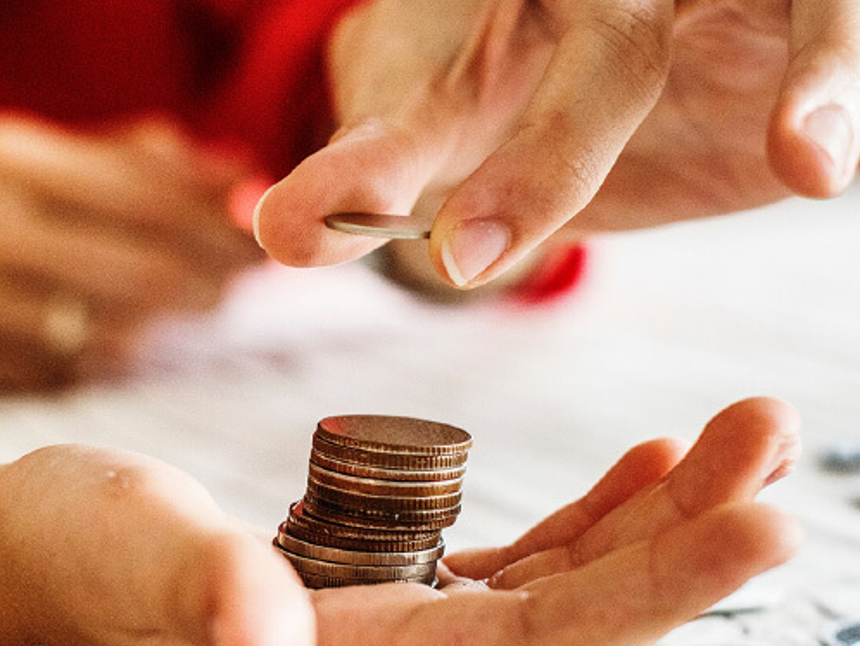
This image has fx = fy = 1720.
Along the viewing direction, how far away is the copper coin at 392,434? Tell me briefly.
It's 270 mm away.
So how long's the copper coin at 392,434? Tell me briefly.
24 mm or so.
